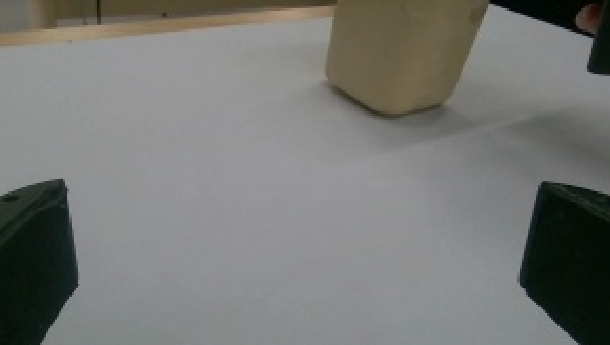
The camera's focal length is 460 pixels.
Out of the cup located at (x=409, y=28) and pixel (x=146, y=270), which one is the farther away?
cup located at (x=409, y=28)

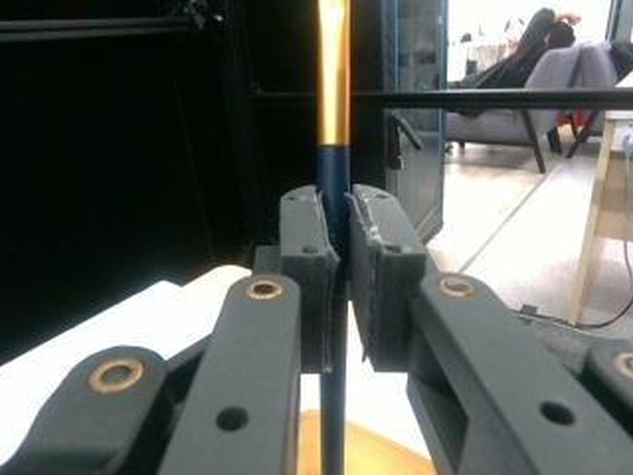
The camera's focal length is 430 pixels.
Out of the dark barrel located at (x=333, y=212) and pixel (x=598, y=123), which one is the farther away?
pixel (x=598, y=123)

